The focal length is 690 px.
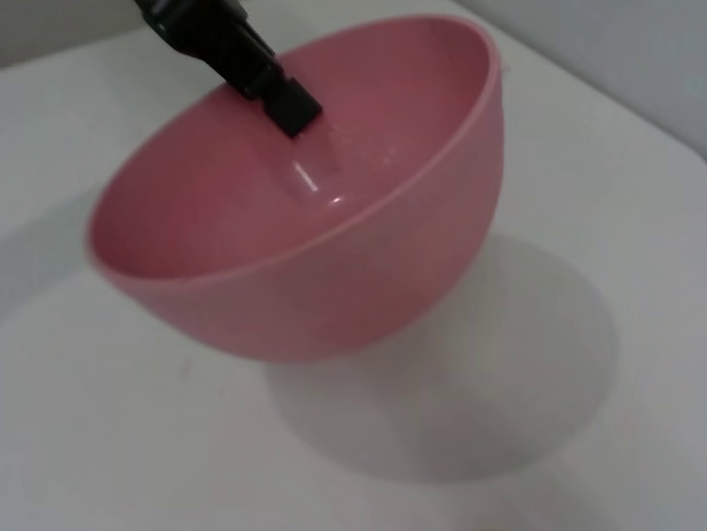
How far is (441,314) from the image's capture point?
34.9 cm

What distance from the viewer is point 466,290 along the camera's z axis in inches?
14.20

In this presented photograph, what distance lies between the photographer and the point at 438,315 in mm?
349

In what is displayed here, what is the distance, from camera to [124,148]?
469mm
